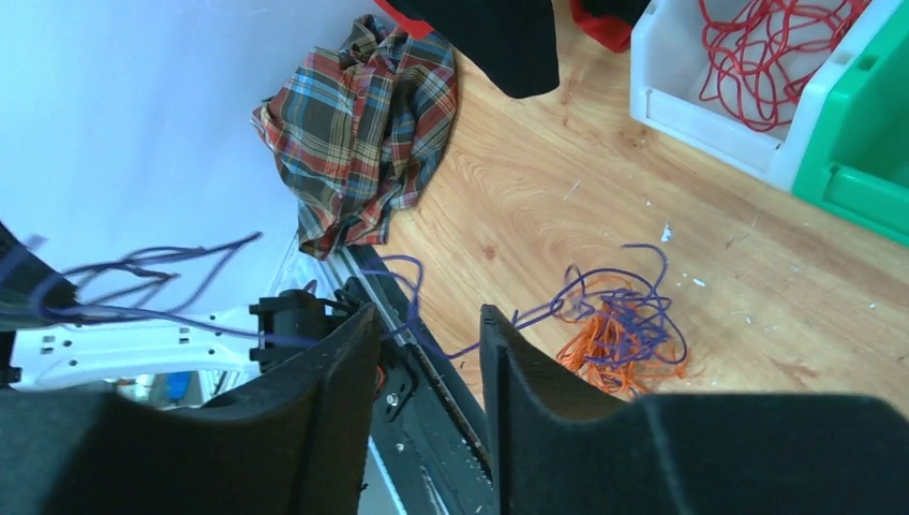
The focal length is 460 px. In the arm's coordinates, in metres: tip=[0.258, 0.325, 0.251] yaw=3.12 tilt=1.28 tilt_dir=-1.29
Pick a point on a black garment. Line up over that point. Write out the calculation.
Black garment: at (500, 31)
Going straight down, the gripper lands at: (692, 354)
Offset right in the image ≈ -0.029 m
Offset up in the image ≈ 0.179 m
Image right, in the arm's axes = (cos(yaw), sin(yaw)) = (cos(3.12), sin(3.12)) = (-1.000, 0.022)
Image up, in the arm's axes = (-sin(yaw), cos(yaw)) = (-0.022, -1.000)
Move = offset right · image right + offset up · image up = -0.029 · (-1.000, 0.022) + 0.179 · (-0.022, -1.000) = (0.025, -0.180) m
Target = tip + move = (0.258, 0.325) + (0.025, -0.180) = (0.283, 0.145) m
Distance to move = √(0.025² + (-0.180)²) = 0.182 m
Already lined up (within 0.02 m)? 0.182 ≥ 0.02, so no
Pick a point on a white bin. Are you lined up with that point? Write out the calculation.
White bin: at (670, 64)
Going straight down, the gripper lands at: (692, 354)
Offset right in the image ≈ 0.028 m (measured in the arm's xy plane; from this camera angle, the point appears left of the landing spot)
Offset up in the image ≈ 0.189 m
Image right, in the arm's axes = (cos(yaw), sin(yaw)) = (cos(3.12), sin(3.12)) = (-1.000, 0.022)
Image up, in the arm's axes = (-sin(yaw), cos(yaw)) = (-0.022, -1.000)
Move = offset right · image right + offset up · image up = 0.028 · (-1.000, 0.022) + 0.189 · (-0.022, -1.000) = (-0.032, -0.188) m
Target = tip + move = (0.258, 0.325) + (-0.032, -0.188) = (0.226, 0.137) m
Distance to move = √((-0.032)² + (-0.188)²) = 0.191 m
Lined up (within 0.02 m)? 0.191 ≥ 0.02, so no
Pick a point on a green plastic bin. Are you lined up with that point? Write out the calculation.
Green plastic bin: at (853, 171)
Going straight down, the gripper lands at: (692, 354)
Offset right in the image ≈ 0.104 m
Offset up in the image ≈ 0.080 m
Image right, in the arm's axes = (cos(yaw), sin(yaw)) = (cos(3.12), sin(3.12)) = (-1.000, 0.022)
Image up, in the arm's axes = (-sin(yaw), cos(yaw)) = (-0.022, -1.000)
Move = offset right · image right + offset up · image up = 0.104 · (-1.000, 0.022) + 0.080 · (-0.022, -1.000) = (-0.106, -0.078) m
Target = tip + move = (0.258, 0.325) + (-0.106, -0.078) = (0.152, 0.247) m
Distance to move = √((-0.106)² + (-0.078)²) = 0.132 m
Lined up (within 0.02 m)? 0.132 ≥ 0.02, so no
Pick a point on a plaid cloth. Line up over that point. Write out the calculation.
Plaid cloth: at (358, 117)
Going straight down, the gripper lands at: (692, 354)
Offset right in the image ≈ -0.285 m
Offset up in the image ≈ 0.270 m
Image right, in the arm's axes = (cos(yaw), sin(yaw)) = (cos(3.12), sin(3.12)) = (-1.000, 0.022)
Image up, in the arm's axes = (-sin(yaw), cos(yaw)) = (-0.022, -1.000)
Move = offset right · image right + offset up · image up = -0.285 · (-1.000, 0.022) + 0.270 · (-0.022, -1.000) = (0.279, -0.276) m
Target = tip + move = (0.258, 0.325) + (0.279, -0.276) = (0.537, 0.049) m
Distance to move = √(0.279² + (-0.276)²) = 0.392 m
Already lined up (within 0.02 m)? 0.392 ≥ 0.02, so no
